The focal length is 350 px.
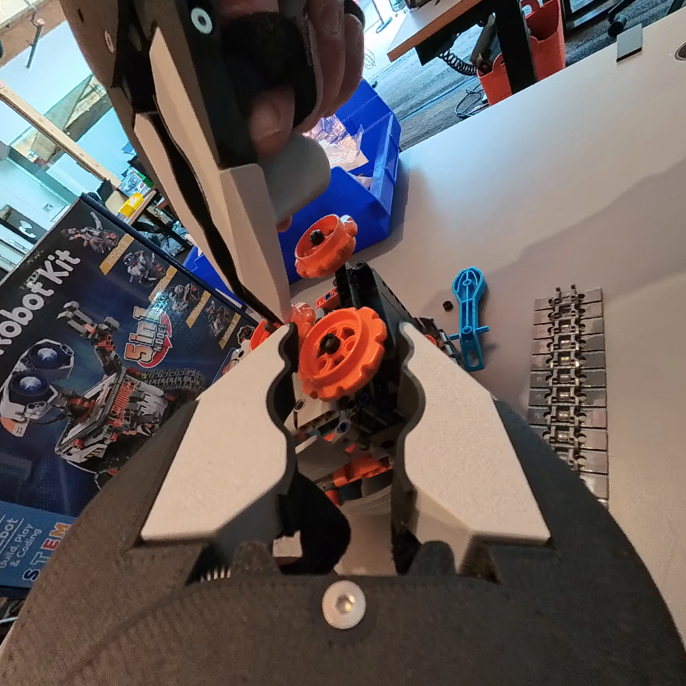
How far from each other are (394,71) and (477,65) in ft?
6.612

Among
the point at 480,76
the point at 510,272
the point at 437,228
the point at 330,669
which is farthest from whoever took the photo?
the point at 480,76

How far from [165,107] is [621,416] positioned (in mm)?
248

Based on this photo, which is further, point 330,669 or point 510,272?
point 510,272

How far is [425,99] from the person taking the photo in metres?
2.595

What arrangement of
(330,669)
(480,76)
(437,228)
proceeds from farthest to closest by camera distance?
(480,76) > (437,228) > (330,669)

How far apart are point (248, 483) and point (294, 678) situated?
0.034 meters

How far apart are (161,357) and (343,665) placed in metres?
0.373

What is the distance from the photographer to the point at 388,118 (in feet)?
1.589

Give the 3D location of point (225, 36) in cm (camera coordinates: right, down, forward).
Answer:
(-3.8, -9.7, 11.8)

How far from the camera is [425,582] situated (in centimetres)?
4.9

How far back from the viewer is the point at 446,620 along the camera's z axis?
0.045 m

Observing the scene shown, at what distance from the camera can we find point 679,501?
0.148 m

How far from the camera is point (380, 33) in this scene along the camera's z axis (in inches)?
155.36

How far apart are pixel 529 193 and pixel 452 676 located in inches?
14.09

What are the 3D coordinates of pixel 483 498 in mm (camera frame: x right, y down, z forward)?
(27, 31, 66)

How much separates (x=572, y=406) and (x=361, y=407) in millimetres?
135

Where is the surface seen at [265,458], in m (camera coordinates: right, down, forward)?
(-0.017, 0.026, 0.075)

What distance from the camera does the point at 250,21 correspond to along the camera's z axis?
119mm

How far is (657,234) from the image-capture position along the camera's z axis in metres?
0.224

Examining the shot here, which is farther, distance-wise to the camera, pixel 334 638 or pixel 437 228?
pixel 437 228

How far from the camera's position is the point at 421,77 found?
2875 millimetres
